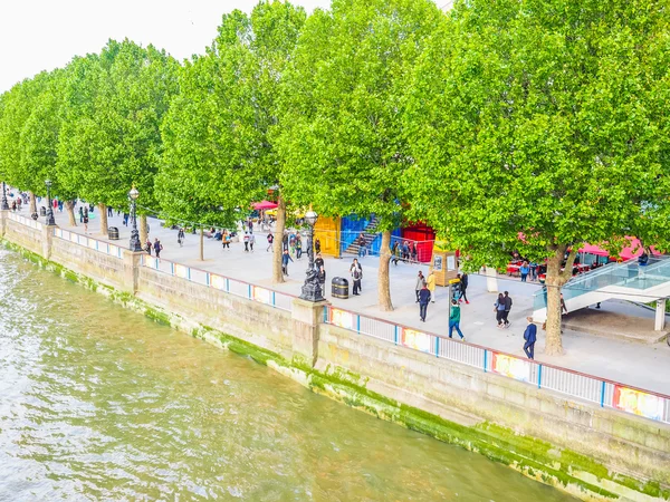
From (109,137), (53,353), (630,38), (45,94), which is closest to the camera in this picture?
(630,38)

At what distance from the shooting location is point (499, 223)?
658 inches

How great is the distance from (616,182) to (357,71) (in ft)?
33.3

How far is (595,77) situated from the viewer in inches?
622

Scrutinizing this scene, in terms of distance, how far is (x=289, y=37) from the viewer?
27.3m

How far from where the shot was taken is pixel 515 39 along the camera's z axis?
1636 centimetres

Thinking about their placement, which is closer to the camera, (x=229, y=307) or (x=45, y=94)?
(x=229, y=307)

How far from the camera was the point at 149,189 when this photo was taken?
123ft

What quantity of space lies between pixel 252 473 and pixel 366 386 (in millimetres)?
4626

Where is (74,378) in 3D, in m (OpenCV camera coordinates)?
(-8.84, 4.34, 21.31)

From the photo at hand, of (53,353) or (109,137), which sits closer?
(53,353)

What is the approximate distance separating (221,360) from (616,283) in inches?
541

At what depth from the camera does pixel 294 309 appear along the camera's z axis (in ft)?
68.4

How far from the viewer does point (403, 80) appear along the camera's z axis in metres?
20.7

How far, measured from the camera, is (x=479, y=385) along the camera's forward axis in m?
15.8

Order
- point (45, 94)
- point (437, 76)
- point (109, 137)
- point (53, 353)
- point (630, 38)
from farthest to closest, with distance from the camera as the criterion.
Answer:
point (45, 94), point (109, 137), point (53, 353), point (437, 76), point (630, 38)

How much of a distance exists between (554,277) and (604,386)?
4787 millimetres

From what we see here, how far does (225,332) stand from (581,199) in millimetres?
14447

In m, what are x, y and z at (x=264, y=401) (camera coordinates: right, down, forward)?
(-2.17, 4.61, 19.27)

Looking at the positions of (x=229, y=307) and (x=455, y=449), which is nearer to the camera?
(x=455, y=449)

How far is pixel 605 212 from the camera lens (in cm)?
1530

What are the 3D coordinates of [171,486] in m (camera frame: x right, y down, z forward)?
(-3.85, 5.55, 14.77)

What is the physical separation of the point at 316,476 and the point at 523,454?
4.91 meters
